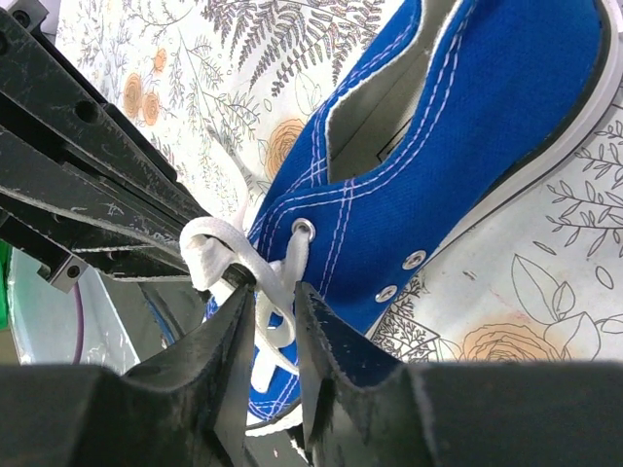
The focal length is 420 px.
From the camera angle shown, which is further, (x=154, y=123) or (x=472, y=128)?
(x=154, y=123)

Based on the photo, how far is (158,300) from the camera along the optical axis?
345 mm

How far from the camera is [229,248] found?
138mm

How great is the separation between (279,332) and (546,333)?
3.67 inches

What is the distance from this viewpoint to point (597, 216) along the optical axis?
141 mm

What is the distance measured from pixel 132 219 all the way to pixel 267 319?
0.194 ft

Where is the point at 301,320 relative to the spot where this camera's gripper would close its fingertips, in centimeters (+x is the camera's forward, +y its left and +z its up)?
(-2.6, -1.0, -0.5)

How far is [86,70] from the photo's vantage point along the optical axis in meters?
0.446

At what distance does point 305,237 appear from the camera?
145mm

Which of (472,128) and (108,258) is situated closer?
(472,128)

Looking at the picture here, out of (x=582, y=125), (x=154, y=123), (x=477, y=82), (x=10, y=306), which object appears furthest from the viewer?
(x=10, y=306)

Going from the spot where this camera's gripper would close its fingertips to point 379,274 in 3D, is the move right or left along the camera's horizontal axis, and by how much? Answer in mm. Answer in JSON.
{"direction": "right", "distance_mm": 36}

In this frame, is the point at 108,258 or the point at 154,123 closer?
the point at 108,258

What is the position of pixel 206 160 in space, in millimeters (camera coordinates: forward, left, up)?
(289, 73, 51)

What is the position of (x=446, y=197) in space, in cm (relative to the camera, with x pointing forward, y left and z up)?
(12.4, -3.8, 1.0)

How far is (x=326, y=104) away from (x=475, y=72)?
0.156 ft

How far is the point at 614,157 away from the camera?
13.7 cm

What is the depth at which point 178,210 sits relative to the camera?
0.472ft

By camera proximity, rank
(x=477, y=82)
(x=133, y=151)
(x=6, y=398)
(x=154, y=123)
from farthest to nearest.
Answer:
(x=154, y=123) > (x=133, y=151) > (x=477, y=82) > (x=6, y=398)

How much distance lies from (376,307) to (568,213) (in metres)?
0.071

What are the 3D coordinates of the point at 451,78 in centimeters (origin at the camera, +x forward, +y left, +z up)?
(10.2, -3.3, 3.7)

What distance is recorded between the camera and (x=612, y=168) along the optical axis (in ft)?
0.451

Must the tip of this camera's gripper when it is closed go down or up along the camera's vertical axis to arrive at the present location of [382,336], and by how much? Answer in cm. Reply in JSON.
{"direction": "down", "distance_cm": 2.8}

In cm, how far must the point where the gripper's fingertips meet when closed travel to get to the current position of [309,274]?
1.3

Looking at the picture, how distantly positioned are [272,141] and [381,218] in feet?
0.428

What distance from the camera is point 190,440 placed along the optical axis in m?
0.055

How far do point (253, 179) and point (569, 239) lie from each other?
168 mm
